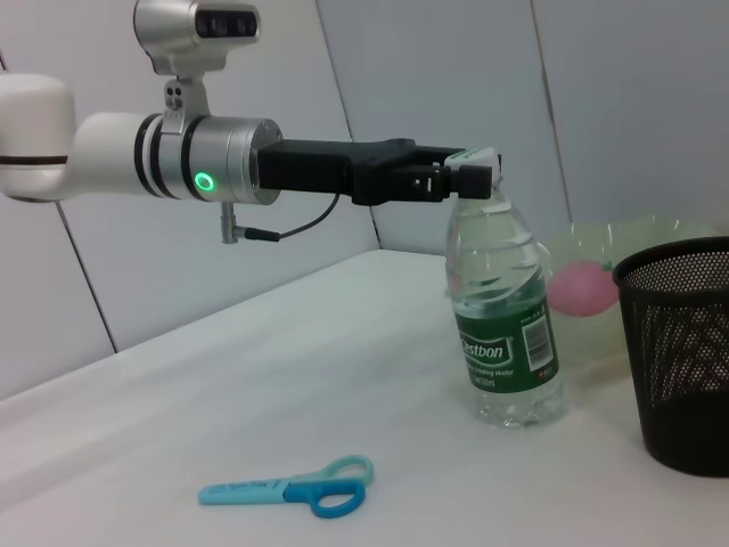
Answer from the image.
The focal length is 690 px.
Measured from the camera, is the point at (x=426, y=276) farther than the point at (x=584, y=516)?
Yes

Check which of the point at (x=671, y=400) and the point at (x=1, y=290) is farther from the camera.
The point at (x=1, y=290)

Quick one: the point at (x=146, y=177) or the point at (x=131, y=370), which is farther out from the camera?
The point at (x=131, y=370)

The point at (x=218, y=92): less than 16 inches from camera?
No

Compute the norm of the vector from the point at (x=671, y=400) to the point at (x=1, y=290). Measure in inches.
29.2 inches

